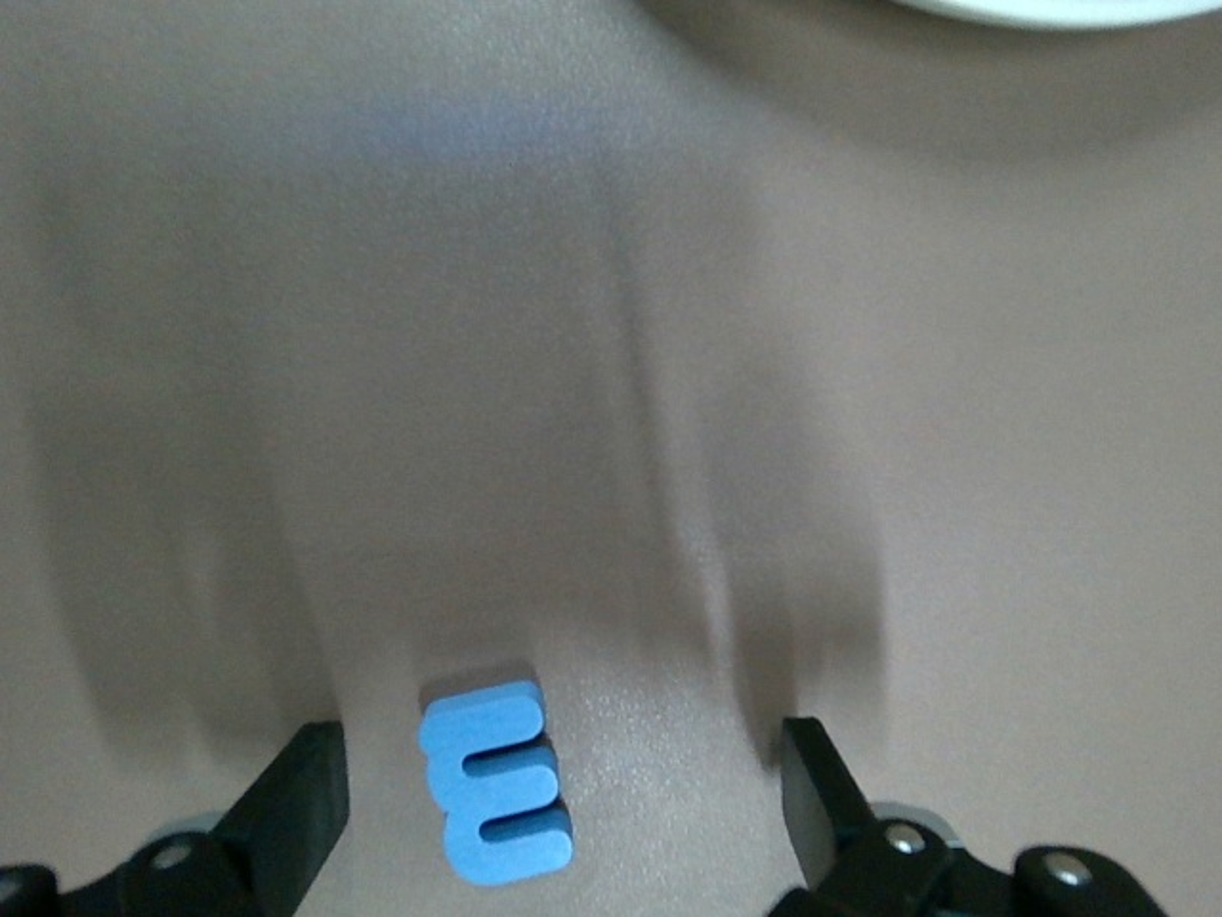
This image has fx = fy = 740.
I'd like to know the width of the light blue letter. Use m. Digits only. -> 0.024
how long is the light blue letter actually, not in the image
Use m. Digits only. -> 0.038
